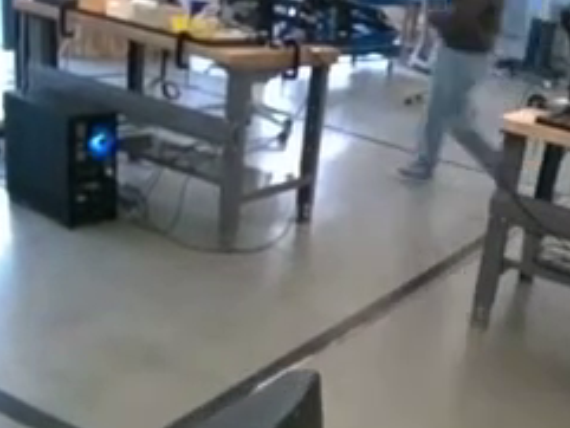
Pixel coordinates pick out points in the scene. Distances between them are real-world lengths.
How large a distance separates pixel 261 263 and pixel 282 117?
44.08 inches

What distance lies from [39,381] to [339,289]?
1.25m

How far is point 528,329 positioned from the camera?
3.04 meters

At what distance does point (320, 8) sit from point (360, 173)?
1324mm

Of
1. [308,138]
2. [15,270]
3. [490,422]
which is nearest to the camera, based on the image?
[490,422]

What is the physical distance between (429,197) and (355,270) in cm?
126.4

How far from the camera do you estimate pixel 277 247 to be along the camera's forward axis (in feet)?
12.11

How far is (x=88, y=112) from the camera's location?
143.65 inches

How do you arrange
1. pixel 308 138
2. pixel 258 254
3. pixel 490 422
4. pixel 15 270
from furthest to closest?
1. pixel 308 138
2. pixel 258 254
3. pixel 15 270
4. pixel 490 422

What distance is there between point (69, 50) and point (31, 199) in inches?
28.84

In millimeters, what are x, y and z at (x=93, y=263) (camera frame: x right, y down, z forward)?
(-747, 209, 3359)

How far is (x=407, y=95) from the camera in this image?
6154 millimetres

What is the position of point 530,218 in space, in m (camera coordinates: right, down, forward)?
(0.935, 0.012, 2.850)

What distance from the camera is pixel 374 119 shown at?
5.83 m

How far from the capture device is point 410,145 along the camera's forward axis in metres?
5.41

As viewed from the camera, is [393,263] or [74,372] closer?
[74,372]

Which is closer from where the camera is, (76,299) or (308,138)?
(76,299)

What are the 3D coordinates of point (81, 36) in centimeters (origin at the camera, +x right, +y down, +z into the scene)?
(-89.5, -80.3, 391.2)

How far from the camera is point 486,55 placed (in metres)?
4.29

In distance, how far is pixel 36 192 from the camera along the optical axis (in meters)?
3.80

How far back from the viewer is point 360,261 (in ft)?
11.78

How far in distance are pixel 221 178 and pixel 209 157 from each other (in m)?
0.31

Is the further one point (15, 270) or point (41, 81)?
point (41, 81)
